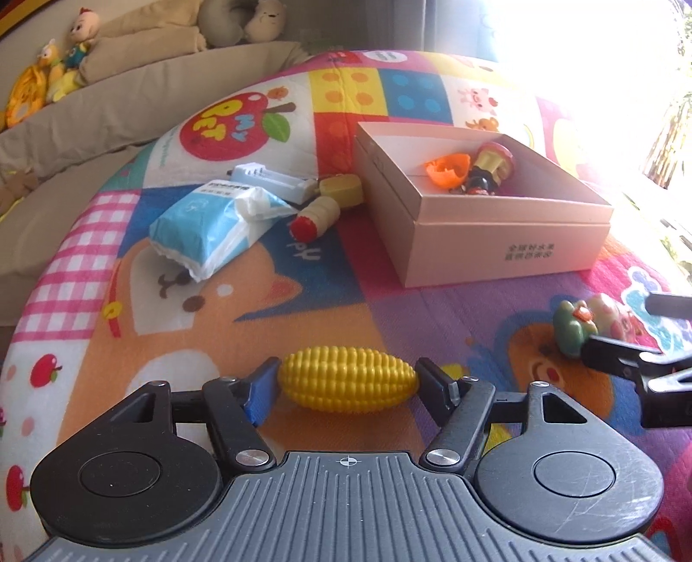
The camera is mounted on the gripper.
Query: If you measured from the camera, would the spot at pixel (94, 327) or the spot at pixel (476, 98) be closer?
Result: The spot at pixel (94, 327)
Query: What's the z-distance of the spot at pixel (245, 367) from the camera (meters)?
Result: Approx. 0.169 meters
Query: What distance separates the spot at pixel (476, 98) from the spot at pixel (432, 185) (meters)?
Result: Approx. 0.213 meters
Query: Hey, which is nearer the camera, the spot at pixel (432, 185) or the spot at pixel (381, 189)?
Result: The spot at pixel (381, 189)
